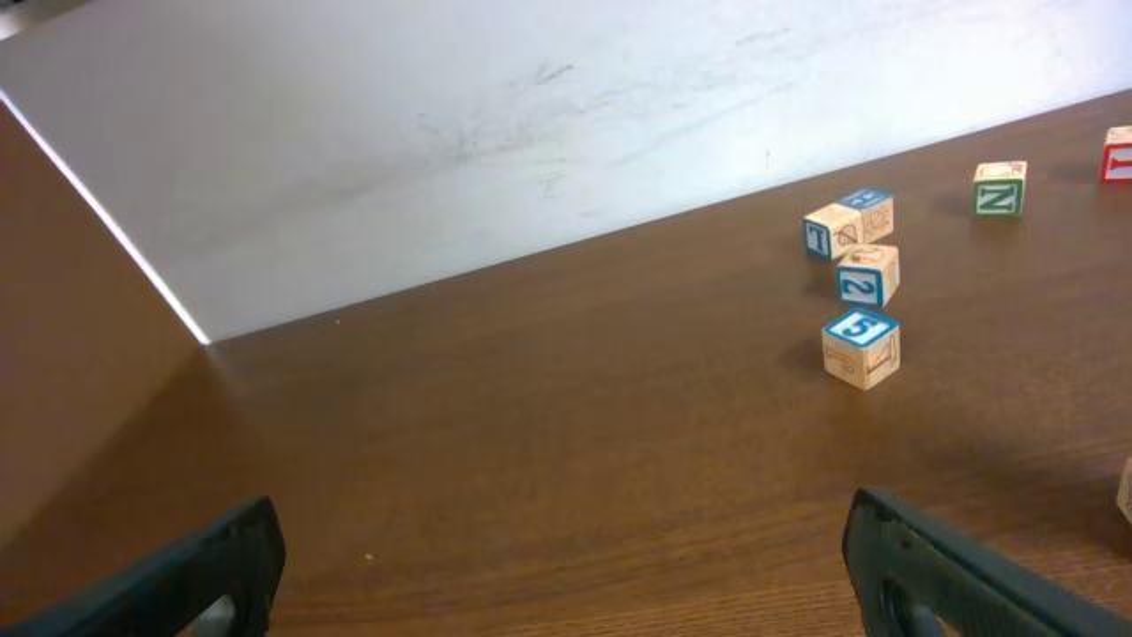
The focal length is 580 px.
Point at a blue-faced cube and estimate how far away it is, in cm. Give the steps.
Location: (862, 335)
Edges: (861, 310), (861, 388)
Size in the image = 388 - 310 = 78 px
Physical size ≈ 4.5 cm
Distance from the camera = focal length · physical size / size in the image = 580 · 4.5 / 78 = 33.5 cm
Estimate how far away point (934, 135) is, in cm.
57.0
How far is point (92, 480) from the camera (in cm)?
51.4
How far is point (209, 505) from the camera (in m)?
0.425
